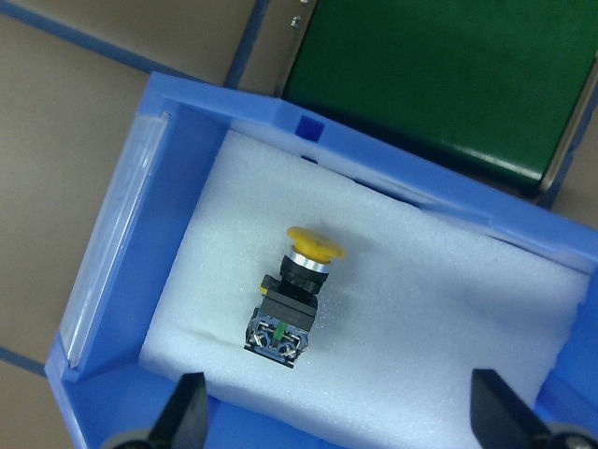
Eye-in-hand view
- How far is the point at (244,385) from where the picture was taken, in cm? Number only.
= 28.9
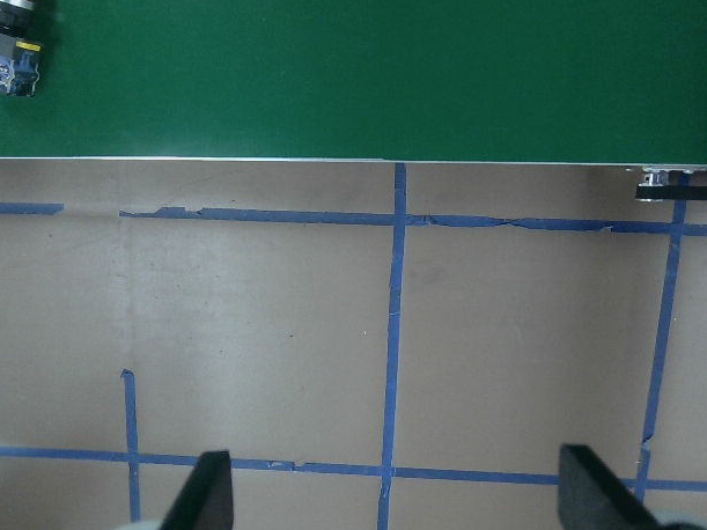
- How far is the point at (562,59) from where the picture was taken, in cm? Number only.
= 37.7
